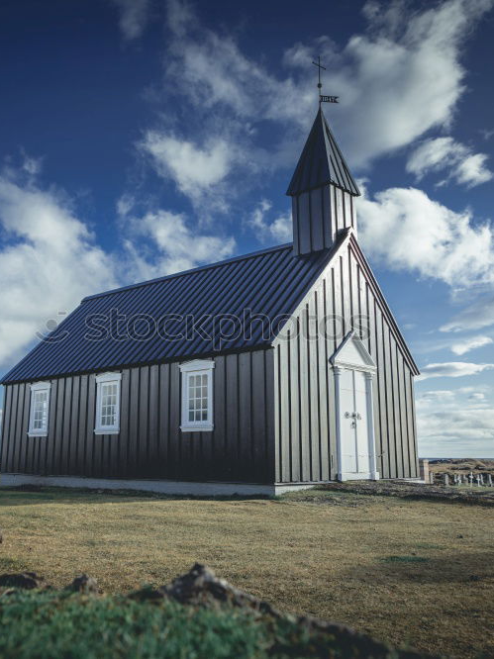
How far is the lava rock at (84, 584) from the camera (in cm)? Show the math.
Edge pixels: (66, 587), (98, 587)
Physical size ≈ 21.8 cm
Size in pixels = 98 − 66 = 32 px
Focal length ≈ 540 px
Depth = focal length × physical size / size in pixels = 540 × 21.8 / 32 = 367.9 cm
